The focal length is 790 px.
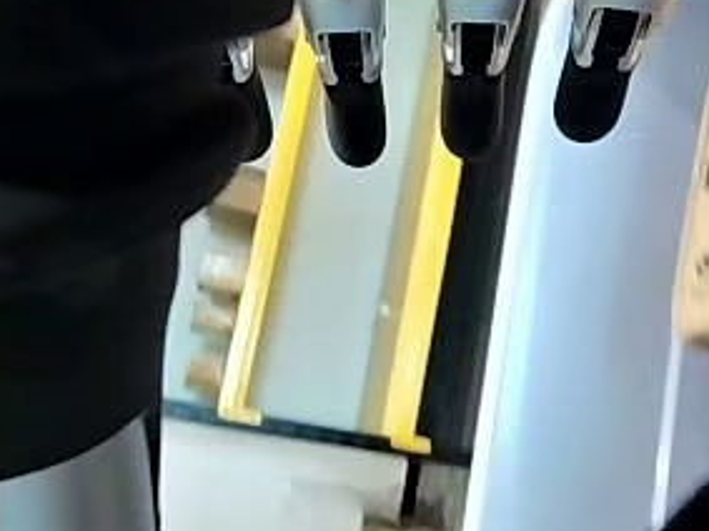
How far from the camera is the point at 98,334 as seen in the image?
0.064 m

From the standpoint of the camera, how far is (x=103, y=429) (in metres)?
0.069

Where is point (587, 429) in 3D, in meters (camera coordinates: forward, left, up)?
(0.320, -0.097, -0.069)

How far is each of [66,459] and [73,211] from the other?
0.076 feet

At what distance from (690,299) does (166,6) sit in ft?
0.756

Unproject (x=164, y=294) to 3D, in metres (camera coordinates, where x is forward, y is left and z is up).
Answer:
(0.069, 0.016, -0.002)

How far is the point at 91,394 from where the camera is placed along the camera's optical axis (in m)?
0.066

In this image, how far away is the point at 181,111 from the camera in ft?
0.197

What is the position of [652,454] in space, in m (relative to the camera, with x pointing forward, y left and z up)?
(0.322, -0.126, -0.080)

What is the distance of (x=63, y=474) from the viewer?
68mm

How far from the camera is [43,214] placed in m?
0.055

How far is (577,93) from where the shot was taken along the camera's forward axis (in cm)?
15.6

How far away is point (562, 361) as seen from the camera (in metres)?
0.321

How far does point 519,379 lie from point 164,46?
283 mm

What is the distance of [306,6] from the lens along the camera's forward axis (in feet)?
0.475

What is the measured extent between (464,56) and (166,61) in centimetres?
11.0
